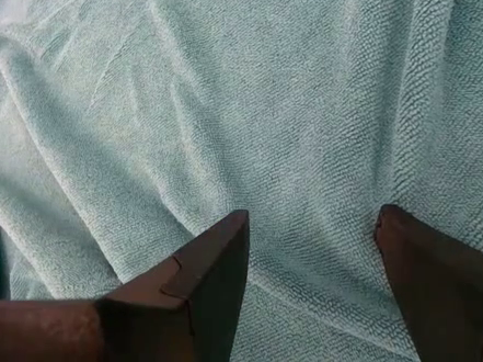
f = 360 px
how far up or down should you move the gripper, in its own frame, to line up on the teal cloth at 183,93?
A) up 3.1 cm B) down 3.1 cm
A)

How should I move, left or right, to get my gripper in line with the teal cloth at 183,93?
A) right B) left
B)

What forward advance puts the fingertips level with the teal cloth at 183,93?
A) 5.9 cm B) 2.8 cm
A)

